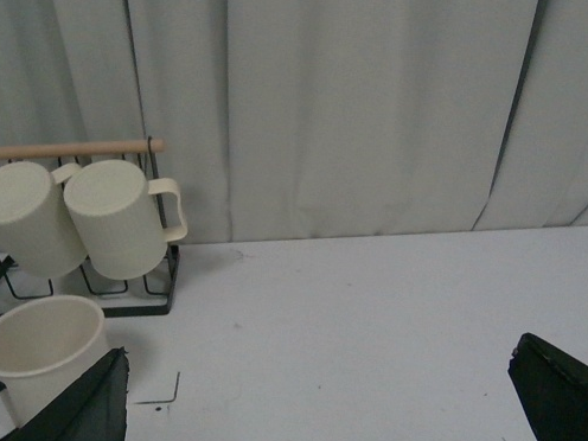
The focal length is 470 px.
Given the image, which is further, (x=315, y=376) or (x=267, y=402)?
(x=315, y=376)

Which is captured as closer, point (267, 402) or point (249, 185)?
point (267, 402)

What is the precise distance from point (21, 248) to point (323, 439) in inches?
12.55

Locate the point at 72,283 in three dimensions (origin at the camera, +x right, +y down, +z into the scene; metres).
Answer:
(-0.257, 0.073, 0.527)

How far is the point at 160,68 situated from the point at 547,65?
1.355 ft

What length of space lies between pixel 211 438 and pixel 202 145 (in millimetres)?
322

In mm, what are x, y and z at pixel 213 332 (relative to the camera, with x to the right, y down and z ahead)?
(-83, 116, 480)

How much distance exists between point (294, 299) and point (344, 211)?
6.02 inches

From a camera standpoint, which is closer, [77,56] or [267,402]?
[267,402]

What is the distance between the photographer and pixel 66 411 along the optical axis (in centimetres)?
7.4

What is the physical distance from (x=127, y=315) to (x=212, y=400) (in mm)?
155

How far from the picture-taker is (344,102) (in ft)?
1.770

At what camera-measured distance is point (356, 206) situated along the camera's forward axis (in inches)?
24.58

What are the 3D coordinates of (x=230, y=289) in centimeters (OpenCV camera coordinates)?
(-7.5, 8.1, 54.6)

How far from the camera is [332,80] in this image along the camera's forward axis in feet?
1.718

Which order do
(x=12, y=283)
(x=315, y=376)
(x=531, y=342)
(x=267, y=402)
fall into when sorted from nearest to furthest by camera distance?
(x=531, y=342), (x=267, y=402), (x=315, y=376), (x=12, y=283)

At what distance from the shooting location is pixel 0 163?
49.2cm

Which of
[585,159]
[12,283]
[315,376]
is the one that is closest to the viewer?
[315,376]

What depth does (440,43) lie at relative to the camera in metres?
0.515

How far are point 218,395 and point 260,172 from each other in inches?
10.73

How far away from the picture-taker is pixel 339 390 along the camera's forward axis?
0.417 meters

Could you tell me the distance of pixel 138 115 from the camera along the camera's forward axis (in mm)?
516

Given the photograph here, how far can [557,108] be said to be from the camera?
22.14 inches
